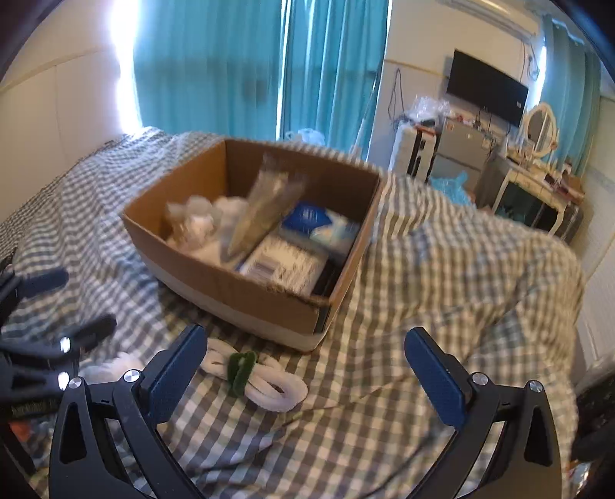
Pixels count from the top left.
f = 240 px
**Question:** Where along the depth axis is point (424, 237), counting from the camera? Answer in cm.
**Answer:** 30.4 cm

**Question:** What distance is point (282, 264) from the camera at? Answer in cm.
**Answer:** 22.1 cm

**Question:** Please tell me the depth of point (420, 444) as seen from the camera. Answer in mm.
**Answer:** 140 mm

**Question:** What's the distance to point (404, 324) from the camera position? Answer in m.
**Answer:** 0.239 m

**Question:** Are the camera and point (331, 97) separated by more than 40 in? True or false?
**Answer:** True

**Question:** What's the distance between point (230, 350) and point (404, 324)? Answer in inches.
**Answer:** 7.1 in

